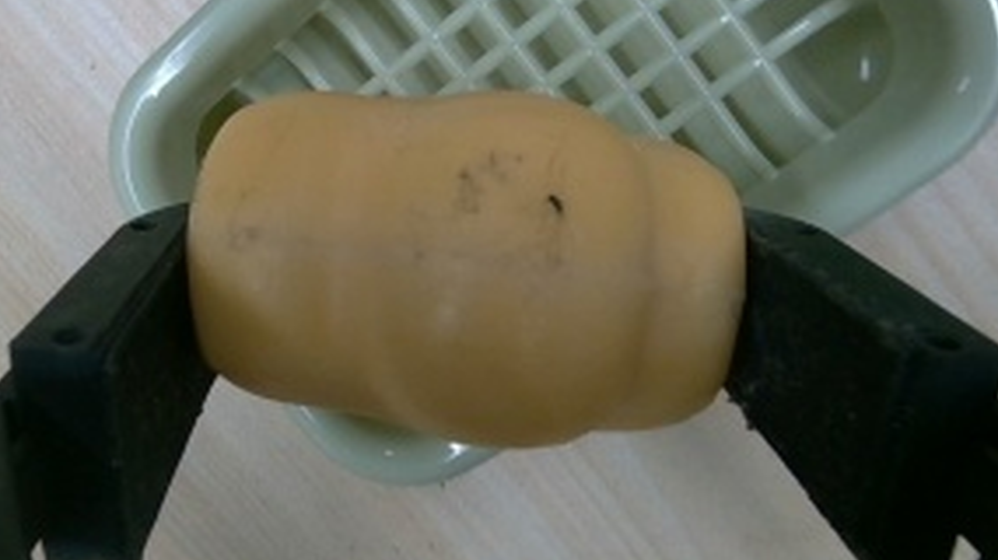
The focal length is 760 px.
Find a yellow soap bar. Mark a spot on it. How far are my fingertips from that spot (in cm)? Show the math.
Where the fingertips would meet: at (454, 250), depth ≈ 11.2 cm
Yellow soap bar: at (548, 323), depth ≈ 7.0 cm
Forward = object depth − fingertip depth = 7.0 − 11.2 = -4.2 cm
Right of the fingertips ≈ 0.5 cm
Down from the fingertips ≈ 0.4 cm
Total distance = √(forward² + right² + down²) = √((-4.2)² + 0.5² + 0.4²) = 4.2 cm
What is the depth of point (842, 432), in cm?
7.3
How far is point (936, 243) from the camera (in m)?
0.14
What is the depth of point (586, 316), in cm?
7.0
